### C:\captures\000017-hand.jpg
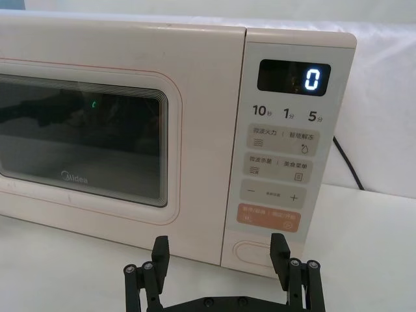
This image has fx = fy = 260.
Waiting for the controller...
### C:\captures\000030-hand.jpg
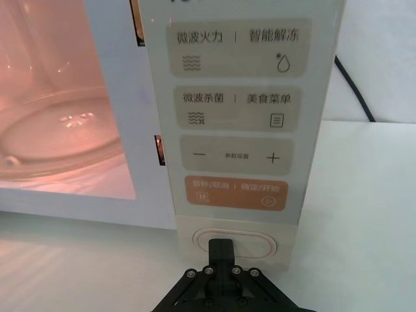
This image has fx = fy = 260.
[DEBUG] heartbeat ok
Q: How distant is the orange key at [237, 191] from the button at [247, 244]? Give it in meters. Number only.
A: 0.047
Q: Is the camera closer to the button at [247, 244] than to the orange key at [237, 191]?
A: no
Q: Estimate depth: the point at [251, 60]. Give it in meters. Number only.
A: 0.107
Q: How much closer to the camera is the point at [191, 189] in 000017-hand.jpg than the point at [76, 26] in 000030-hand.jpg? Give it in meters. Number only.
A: 0.141
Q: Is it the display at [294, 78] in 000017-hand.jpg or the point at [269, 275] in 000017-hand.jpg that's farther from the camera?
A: point at [269, 275] in 000017-hand.jpg
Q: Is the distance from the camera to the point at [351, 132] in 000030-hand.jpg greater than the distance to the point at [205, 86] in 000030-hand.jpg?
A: yes
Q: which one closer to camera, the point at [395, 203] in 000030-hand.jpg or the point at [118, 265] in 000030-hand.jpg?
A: point at [118, 265] in 000030-hand.jpg
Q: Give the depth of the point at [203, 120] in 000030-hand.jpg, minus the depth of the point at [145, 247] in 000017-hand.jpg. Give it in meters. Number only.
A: -0.173
